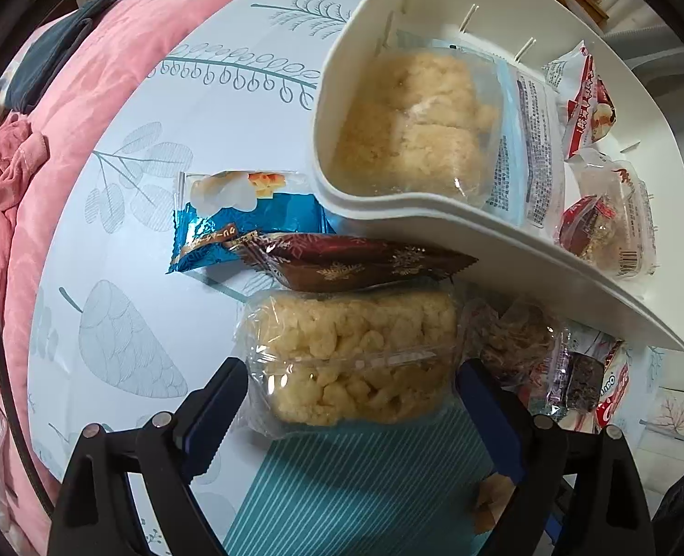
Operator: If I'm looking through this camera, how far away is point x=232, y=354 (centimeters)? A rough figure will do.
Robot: 12 cm
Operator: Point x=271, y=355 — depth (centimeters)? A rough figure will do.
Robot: 11 cm
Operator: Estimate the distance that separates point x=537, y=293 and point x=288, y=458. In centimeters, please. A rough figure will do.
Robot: 15 cm
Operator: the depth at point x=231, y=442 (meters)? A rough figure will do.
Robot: 0.12 m
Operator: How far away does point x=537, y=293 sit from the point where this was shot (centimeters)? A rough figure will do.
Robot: 11 cm
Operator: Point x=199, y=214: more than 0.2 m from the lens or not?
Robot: No
